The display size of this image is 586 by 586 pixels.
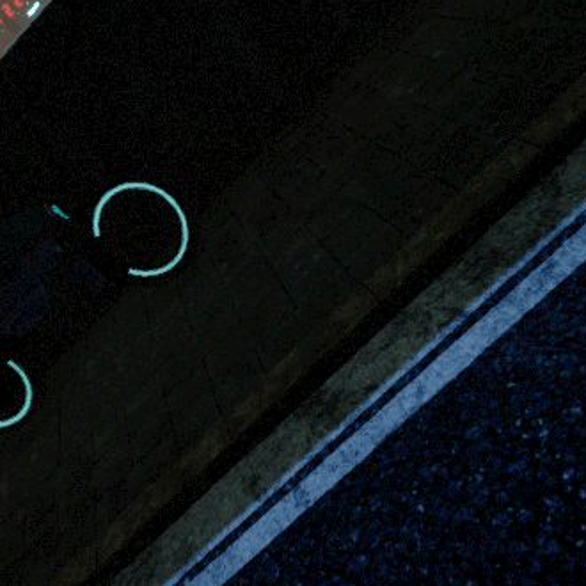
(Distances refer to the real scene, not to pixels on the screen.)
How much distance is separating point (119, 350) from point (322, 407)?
299 centimetres

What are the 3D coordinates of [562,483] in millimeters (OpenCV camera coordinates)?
(1018, 719, 1969)

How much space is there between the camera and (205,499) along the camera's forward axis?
11.1ft

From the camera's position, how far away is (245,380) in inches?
151

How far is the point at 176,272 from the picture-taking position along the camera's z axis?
560 centimetres

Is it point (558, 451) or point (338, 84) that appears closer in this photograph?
point (558, 451)

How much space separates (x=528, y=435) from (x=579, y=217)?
3.94 ft

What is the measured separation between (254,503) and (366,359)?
1016mm

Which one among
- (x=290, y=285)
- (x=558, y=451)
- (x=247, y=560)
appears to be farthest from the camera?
(x=290, y=285)

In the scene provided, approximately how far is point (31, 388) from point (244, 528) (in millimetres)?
3530

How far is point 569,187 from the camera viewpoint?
2958 mm

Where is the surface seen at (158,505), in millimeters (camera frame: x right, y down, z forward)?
(-856, 1367, 3567)

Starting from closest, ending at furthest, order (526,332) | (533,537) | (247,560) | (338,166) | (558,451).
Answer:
(533,537), (558,451), (526,332), (247,560), (338,166)

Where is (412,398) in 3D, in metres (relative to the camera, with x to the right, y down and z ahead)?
(0.60, 0.53, 2.74)

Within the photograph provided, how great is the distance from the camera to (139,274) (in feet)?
18.3

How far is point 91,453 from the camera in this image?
4666 mm

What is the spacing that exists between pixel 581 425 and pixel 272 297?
259cm

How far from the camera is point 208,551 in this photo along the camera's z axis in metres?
3.02

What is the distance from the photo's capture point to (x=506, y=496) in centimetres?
208

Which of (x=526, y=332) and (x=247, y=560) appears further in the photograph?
(x=247, y=560)

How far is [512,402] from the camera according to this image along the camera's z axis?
92.5 inches

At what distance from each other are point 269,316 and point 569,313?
220cm

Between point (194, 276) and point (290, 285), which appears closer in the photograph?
point (290, 285)
